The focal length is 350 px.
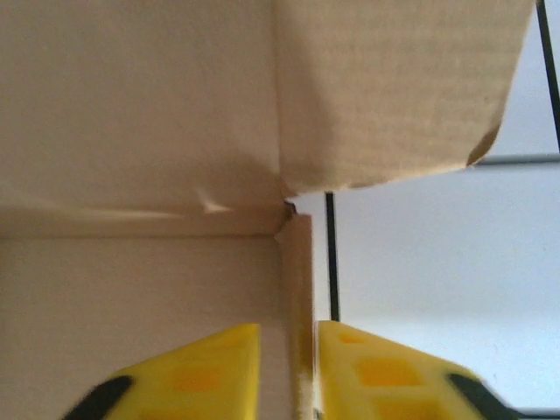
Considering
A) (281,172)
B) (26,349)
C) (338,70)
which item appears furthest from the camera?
(26,349)

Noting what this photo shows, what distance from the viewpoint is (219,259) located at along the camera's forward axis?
14.6 centimetres

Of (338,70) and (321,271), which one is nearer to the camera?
(338,70)

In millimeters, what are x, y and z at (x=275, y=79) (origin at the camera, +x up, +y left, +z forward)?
(28, 1, 71)

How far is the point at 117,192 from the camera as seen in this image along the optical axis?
0.103m

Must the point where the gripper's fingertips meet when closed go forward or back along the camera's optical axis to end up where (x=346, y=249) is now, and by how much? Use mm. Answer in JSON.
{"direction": "forward", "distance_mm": 53}

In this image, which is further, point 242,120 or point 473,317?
point 473,317

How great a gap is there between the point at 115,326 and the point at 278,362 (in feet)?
0.234

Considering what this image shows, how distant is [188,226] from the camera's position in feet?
0.434

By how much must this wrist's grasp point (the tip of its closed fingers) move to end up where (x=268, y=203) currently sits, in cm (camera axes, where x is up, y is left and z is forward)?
(3.7, 0.6, 1.0)

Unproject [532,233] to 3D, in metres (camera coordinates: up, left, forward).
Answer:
(-0.008, -0.105, 0.142)

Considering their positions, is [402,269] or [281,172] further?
[402,269]

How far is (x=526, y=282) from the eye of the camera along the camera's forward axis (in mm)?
139

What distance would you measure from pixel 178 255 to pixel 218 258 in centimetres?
1.8

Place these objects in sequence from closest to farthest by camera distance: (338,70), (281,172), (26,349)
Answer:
1. (338,70)
2. (281,172)
3. (26,349)

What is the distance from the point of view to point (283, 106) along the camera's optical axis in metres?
0.075

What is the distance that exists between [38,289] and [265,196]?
120mm

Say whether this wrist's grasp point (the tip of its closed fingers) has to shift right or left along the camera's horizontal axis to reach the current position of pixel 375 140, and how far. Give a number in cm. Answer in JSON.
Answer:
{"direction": "right", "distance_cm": 1.8}

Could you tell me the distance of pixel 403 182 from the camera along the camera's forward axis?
0.148 meters

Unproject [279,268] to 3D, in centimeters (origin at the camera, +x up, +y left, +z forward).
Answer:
(-2.2, 0.0, 14.1)

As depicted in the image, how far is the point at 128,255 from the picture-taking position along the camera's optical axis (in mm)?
150

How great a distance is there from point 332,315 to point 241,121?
0.093 m

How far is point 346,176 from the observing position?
0.083 m

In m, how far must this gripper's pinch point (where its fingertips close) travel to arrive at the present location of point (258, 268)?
0.053

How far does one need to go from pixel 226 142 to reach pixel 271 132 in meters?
0.012

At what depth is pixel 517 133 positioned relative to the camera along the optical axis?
149mm

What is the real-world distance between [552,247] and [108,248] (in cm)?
18.8
